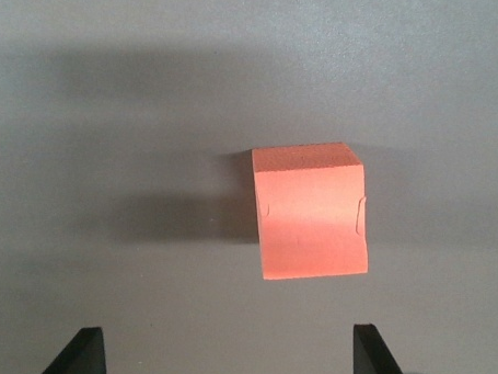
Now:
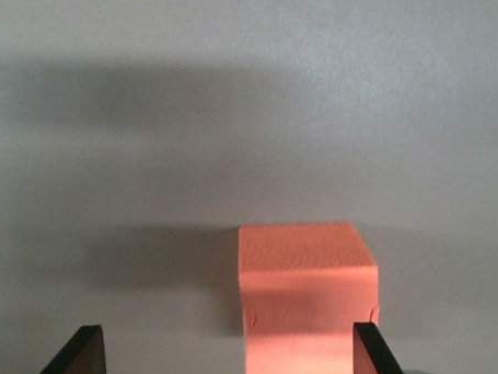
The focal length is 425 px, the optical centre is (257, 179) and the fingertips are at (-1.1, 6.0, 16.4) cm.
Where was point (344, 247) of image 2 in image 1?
[337, 156]
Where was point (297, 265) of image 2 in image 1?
[300, 167]
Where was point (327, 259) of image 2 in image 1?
[324, 163]
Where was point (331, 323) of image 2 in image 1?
[329, 211]
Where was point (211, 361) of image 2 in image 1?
[233, 264]
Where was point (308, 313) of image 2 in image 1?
[310, 204]
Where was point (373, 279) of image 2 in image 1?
[360, 174]
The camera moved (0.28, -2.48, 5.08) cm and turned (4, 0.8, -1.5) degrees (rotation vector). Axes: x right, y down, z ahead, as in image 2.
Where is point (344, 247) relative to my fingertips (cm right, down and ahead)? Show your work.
Match in image 1: (337, 156)
Lens distortion: small
Without the rotation = (337, 156) rotated by (-4, -0.8, 1.5) degrees = (331, 188)
Disparity in y = 188 - 247 = -59 px
Pixels from centre = 188 - 179 = 9 px
Depth = (focal length * move down - pixels from centre * move ahead) / disparity = (425 * (-2.48) - 9 * 5.08) / (-59) = (-1054 - 45.72) / (-59) = -1099.72 / (-59) = 18.6 cm
Right of the camera = (x - centre x) * depth / focal length = (344 - 257) * 18.6 / 425 = 3.8 cm
Down from the camera = (y - centre y) * depth / focal length = (247 - 179) * 18.6 / 425 = 3.0 cm
Offset = (right, down, depth) - fingertips = (3.8, 3.0, 18.6) - (-1.1, 6.0, 16.4) = (4.9, -3.0, 2.2) cm
Between the fingers? no
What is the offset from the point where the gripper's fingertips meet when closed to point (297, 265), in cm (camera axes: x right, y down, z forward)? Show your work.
Match in image 1: (300, 167)
Lens distortion: small
Without the rotation = (300, 167) rotated by (-4, -0.8, 1.5) degrees = (294, 198)
Disparity in y = 198 - 265 = -67 px
Pixels from centre = 198 - 179 = 19 px
Depth = (focal length * move down - pixels from centre * move ahead) / disparity = (425 * (-2.48) - 19 * 5.08) / (-67) = (-1054 - 96.52) / (-67) = -1150.52 / (-67) = 17.2 cm
Right of the camera = (x - centre x) * depth / focal length = (297 - 257) * 17.2 / 425 = 1.6 cm
Down from the camera = (y - centre y) * depth / focal length = (265 - 179) * 17.2 / 425 = 3.5 cm
Offset = (right, down, depth) - fingertips = (1.6, 3.5, 17.2) - (-1.1, 6.0, 16.4) = (2.7, -2.5, 0.8) cm
Between the fingers? no
